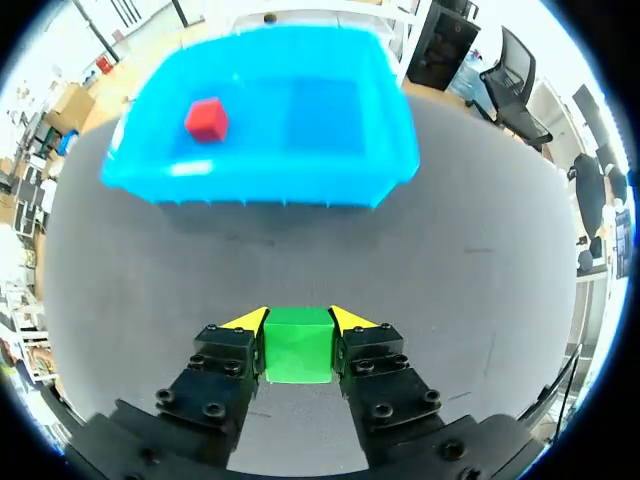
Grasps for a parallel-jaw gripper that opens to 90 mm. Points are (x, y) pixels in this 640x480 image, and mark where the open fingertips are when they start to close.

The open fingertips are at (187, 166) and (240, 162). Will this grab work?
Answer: No

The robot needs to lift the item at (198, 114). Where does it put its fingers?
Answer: [[188, 135], [236, 121]]

